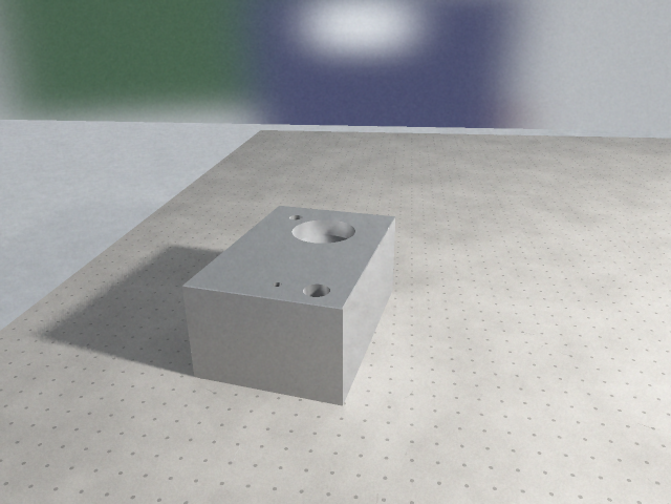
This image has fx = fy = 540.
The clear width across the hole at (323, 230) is 45 mm.
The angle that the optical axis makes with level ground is 24 degrees.
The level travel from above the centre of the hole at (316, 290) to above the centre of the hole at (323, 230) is 90 mm.
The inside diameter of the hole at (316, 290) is 15 mm.
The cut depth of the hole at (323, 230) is 12 mm.
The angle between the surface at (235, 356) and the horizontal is 90 degrees.
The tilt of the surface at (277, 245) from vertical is 90 degrees.
